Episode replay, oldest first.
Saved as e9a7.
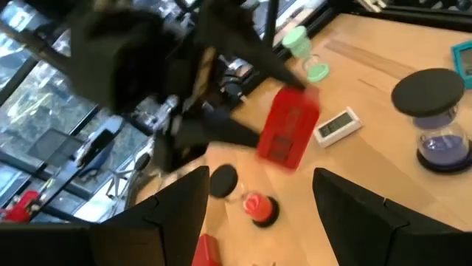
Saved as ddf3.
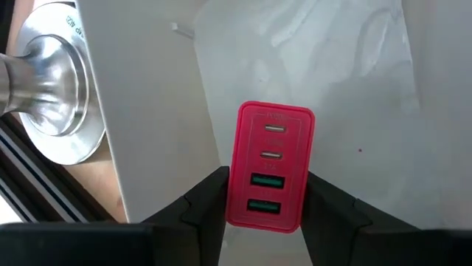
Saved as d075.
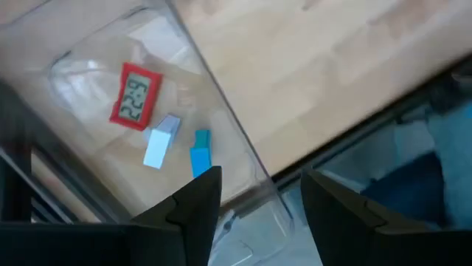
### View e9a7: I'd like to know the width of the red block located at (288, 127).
0.029m

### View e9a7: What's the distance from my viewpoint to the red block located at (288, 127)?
Looks like 0.147m.

